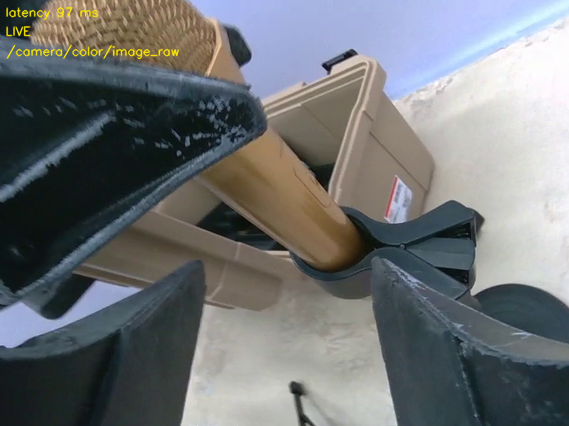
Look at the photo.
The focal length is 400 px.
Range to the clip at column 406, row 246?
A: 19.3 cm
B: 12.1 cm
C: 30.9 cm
A: 19.3 cm

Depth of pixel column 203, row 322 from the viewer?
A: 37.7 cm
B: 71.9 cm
B: 71.9 cm

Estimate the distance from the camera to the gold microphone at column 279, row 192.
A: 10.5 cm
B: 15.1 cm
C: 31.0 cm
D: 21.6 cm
B: 15.1 cm

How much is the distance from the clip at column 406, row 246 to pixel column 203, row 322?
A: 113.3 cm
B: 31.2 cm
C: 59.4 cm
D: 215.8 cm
C: 59.4 cm

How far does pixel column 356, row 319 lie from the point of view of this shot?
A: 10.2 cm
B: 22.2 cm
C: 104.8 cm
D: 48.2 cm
D: 48.2 cm

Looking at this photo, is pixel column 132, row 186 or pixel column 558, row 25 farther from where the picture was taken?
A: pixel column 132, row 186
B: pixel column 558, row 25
B: pixel column 558, row 25

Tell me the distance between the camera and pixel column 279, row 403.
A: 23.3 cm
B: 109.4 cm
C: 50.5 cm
C: 50.5 cm

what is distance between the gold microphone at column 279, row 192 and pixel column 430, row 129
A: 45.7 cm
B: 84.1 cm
A: 45.7 cm

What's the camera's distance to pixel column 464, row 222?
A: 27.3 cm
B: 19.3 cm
B: 19.3 cm

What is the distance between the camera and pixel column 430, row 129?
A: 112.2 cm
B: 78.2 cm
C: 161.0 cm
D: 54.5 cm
D: 54.5 cm

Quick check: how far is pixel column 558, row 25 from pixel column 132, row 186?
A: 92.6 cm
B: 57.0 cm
B: 57.0 cm

